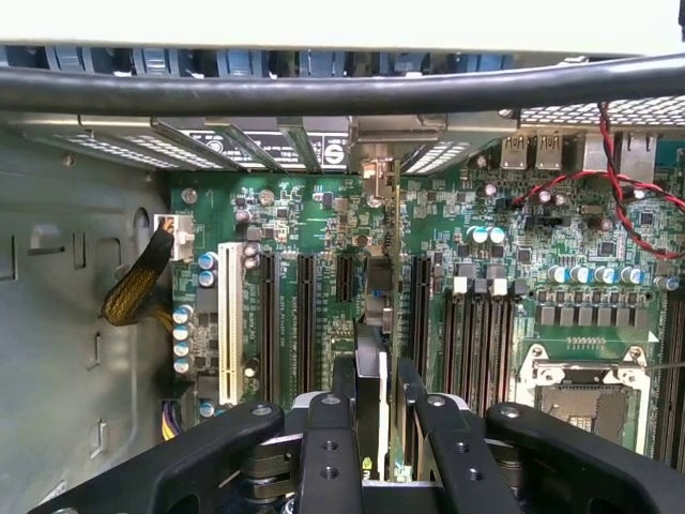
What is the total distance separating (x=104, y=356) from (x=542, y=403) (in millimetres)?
225

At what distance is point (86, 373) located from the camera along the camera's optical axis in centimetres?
16.9

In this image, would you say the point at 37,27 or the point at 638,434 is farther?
the point at 638,434

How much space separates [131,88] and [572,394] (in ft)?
0.83

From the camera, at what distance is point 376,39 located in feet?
0.24

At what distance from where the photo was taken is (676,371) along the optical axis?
0.765 feet

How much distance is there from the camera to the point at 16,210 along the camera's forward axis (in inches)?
5.13

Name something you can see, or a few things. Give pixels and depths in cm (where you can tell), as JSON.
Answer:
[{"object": "gpu", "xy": [378, 312]}, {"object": "motherboard", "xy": [514, 246], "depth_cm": 22.9}, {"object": "black cable", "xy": [321, 91]}]

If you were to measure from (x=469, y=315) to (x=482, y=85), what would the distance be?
164 millimetres

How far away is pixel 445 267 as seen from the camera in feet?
0.76

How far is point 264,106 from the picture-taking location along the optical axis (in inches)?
3.30

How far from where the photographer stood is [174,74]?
102 millimetres

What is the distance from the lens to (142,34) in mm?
74

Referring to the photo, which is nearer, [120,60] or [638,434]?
[120,60]

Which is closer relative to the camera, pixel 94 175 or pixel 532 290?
pixel 94 175

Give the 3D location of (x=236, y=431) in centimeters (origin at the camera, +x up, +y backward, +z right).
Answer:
(-3.9, -9.6, -2.4)

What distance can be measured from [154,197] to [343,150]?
0.12 metres

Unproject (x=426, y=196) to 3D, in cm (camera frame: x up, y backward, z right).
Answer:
(3.5, -22.7, 4.6)
